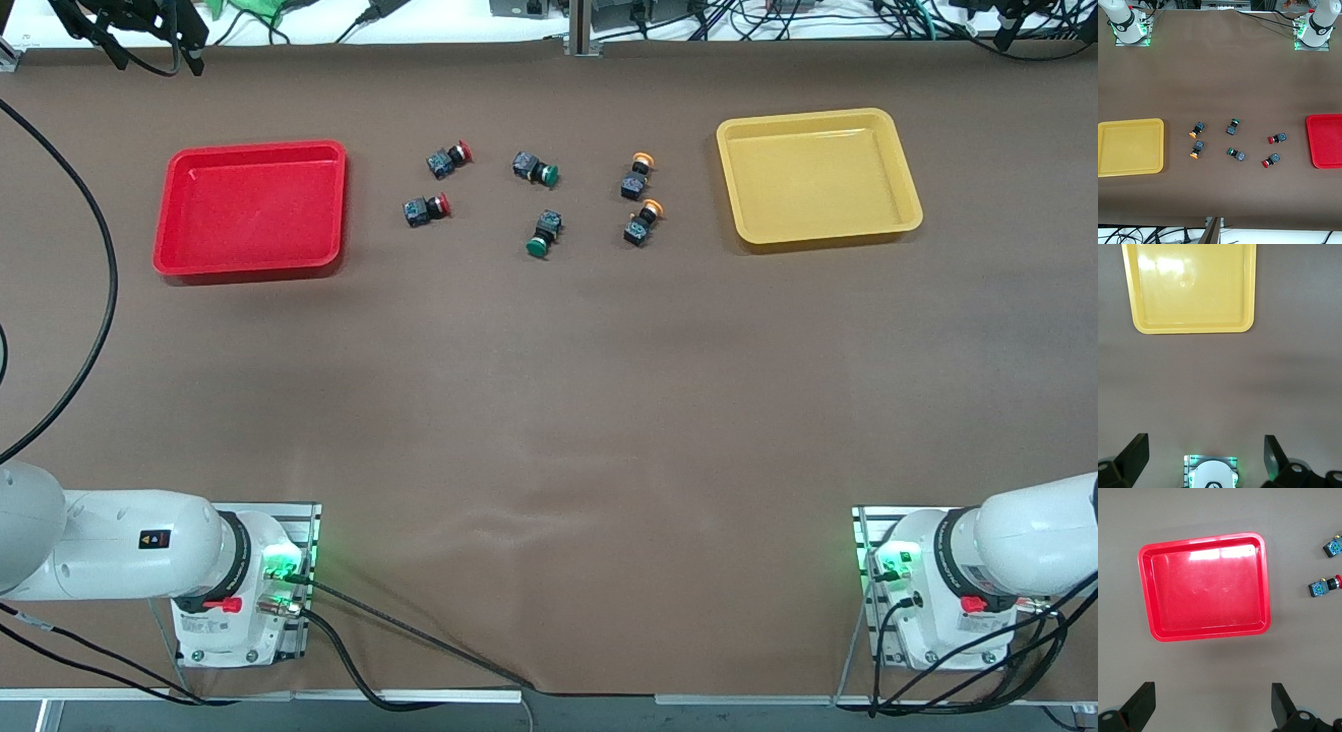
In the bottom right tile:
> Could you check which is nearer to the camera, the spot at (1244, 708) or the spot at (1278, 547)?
spot at (1278, 547)
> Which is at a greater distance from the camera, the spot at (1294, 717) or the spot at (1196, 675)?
spot at (1196, 675)
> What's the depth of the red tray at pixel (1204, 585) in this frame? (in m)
0.546
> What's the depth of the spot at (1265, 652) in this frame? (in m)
0.563
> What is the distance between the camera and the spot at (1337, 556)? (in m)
0.502
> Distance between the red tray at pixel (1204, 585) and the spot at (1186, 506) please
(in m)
0.207
